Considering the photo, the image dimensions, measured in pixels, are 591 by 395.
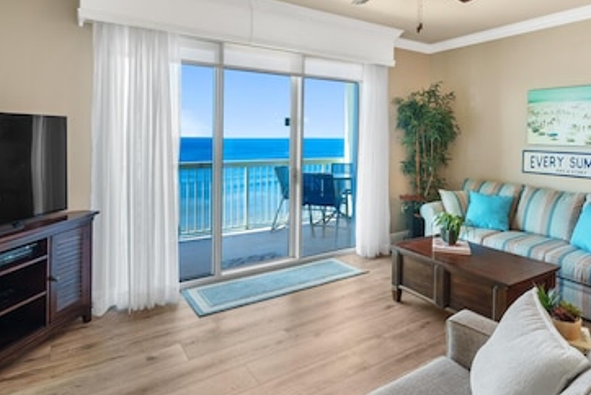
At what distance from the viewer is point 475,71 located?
440 centimetres

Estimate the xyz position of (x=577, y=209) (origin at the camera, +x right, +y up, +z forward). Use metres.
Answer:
(2.54, -0.10, 3.38)

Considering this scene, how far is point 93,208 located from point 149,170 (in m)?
0.48

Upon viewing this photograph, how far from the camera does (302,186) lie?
435 cm

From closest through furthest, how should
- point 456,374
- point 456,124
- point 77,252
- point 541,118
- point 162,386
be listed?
point 456,374 < point 162,386 < point 77,252 < point 541,118 < point 456,124

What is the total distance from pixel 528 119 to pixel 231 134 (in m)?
3.07

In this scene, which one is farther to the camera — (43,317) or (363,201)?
(363,201)

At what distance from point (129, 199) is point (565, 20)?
4.27m

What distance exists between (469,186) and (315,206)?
1.80m

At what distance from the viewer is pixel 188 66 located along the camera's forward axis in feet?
11.5

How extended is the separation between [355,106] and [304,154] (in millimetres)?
901

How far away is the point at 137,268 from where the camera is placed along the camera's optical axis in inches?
129

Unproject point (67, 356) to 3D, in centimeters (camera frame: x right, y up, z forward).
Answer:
(-139, -96, 267)

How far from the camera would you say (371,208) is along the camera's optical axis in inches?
178

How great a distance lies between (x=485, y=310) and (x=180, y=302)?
7.76ft

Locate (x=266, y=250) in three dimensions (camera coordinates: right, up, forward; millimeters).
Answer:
(-299, -581, 4682)

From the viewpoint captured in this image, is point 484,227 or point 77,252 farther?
point 484,227

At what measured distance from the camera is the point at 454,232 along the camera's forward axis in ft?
10.2

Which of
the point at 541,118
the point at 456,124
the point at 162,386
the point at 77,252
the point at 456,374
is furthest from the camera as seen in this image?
the point at 456,124

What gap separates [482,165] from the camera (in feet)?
14.6

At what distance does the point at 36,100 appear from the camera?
9.75 ft

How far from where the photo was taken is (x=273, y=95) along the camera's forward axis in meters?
4.03
